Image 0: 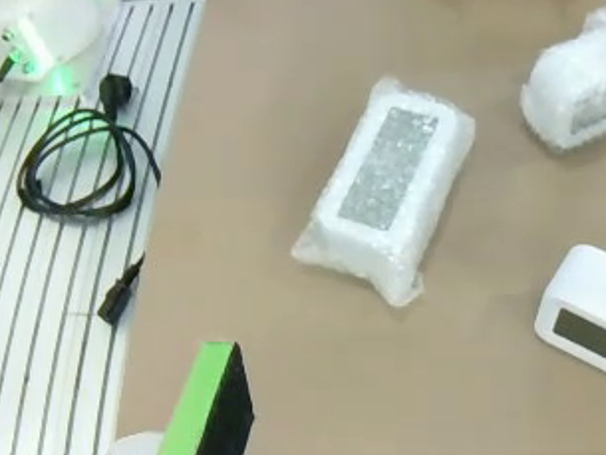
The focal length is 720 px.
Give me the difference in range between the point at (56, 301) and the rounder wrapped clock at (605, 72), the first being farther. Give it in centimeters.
22.3 cm
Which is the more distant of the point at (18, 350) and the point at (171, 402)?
the point at (18, 350)
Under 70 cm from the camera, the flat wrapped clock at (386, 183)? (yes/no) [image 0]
yes
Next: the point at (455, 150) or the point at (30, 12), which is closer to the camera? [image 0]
the point at (455, 150)
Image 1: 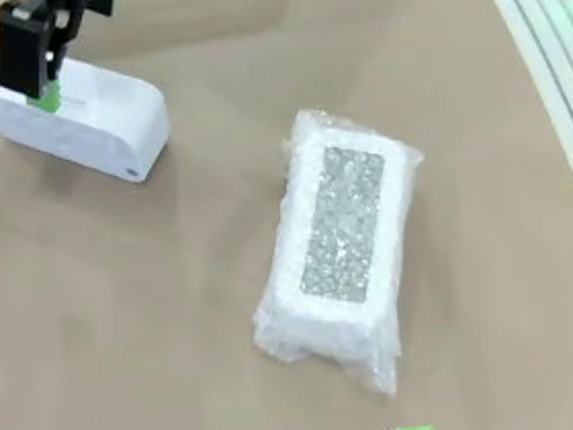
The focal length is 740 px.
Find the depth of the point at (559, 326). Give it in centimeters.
50.5 cm
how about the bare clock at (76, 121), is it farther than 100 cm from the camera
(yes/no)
no
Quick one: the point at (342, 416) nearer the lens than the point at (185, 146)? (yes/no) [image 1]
yes
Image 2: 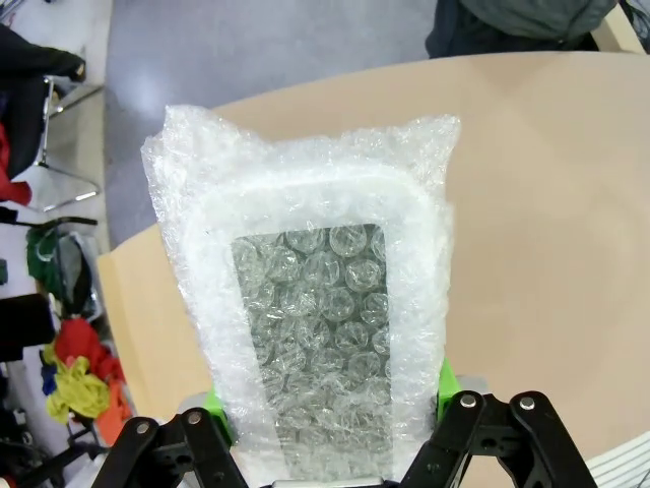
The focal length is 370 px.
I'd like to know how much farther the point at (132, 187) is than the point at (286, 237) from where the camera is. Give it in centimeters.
136.6 cm
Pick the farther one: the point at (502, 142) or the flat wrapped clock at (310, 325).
the point at (502, 142)
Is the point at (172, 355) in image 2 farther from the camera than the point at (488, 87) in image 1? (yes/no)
no
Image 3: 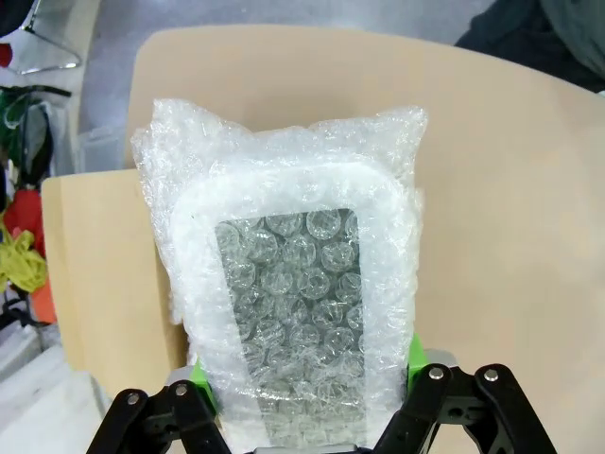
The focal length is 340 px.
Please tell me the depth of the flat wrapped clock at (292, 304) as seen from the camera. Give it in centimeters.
9.9 cm
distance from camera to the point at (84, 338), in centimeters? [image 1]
48.8 cm
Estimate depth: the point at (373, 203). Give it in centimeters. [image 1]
47.9 cm
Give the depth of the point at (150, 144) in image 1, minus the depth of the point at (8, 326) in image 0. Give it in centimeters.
-21.7 cm
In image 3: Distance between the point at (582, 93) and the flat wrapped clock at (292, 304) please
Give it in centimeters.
41.9 cm
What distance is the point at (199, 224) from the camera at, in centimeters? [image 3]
9.4 cm
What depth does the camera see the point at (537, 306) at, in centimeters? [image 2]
40.5 cm
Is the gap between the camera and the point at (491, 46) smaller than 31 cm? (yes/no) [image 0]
no
